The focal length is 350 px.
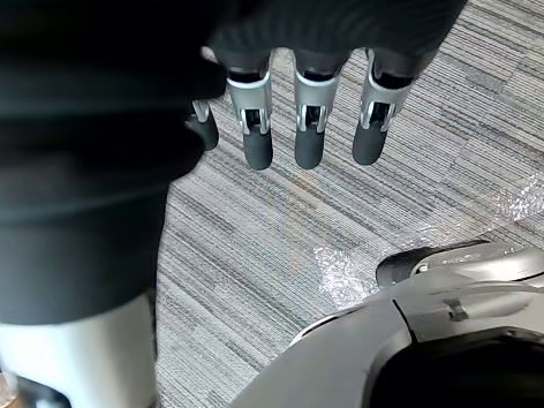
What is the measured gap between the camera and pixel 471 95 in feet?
1.756

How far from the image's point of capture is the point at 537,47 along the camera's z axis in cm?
51.2

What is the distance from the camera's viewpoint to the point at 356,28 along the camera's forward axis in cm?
7.2

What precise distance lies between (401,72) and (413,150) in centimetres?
48.1

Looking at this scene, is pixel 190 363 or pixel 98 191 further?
pixel 190 363

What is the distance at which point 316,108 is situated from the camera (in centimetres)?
16.1

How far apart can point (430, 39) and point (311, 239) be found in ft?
1.762

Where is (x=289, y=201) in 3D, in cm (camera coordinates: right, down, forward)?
(3.2, -0.4, 62.4)

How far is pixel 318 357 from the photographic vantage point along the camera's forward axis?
0.501 ft

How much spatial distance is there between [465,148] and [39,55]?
1.929 feet

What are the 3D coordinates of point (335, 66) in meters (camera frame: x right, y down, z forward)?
(0.024, -0.050, 0.134)

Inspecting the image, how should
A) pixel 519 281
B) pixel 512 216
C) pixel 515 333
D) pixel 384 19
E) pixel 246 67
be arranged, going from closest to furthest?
1. pixel 384 19
2. pixel 246 67
3. pixel 515 333
4. pixel 519 281
5. pixel 512 216

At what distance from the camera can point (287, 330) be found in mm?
602

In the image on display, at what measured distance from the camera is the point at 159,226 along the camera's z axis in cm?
6.4

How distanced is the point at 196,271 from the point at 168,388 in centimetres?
24.2

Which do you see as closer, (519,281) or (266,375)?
(266,375)

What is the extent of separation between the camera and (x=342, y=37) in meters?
0.074

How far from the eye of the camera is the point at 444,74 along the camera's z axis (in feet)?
1.819

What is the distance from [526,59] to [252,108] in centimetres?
55.0

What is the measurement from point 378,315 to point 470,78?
0.497m

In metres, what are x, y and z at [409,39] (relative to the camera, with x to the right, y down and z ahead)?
(0.029, -0.034, 0.077)

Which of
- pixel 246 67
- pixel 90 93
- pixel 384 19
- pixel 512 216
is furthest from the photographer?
pixel 512 216

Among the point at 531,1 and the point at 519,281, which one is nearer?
the point at 519,281
